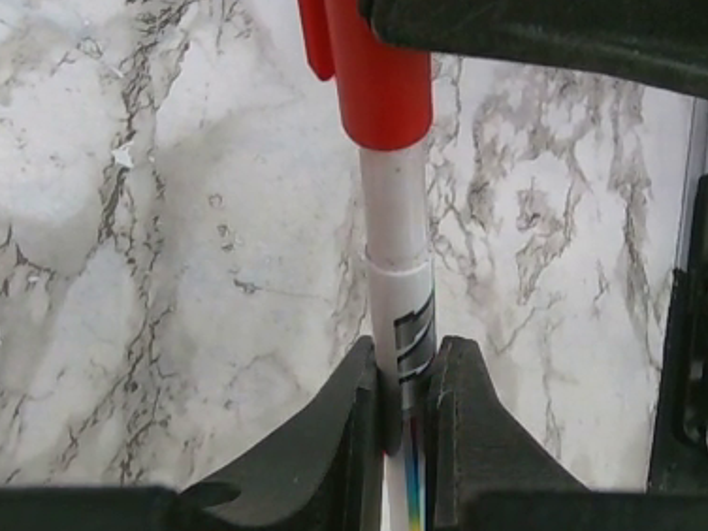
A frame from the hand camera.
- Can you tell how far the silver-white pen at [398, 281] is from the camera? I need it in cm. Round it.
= 10
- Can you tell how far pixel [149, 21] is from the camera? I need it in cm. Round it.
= 31
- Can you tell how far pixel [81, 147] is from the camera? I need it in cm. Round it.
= 28
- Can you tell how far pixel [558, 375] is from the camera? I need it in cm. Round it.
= 37
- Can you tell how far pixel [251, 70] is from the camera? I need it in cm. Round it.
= 33
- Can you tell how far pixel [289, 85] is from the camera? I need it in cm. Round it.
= 33
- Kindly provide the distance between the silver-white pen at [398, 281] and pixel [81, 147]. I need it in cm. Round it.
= 21
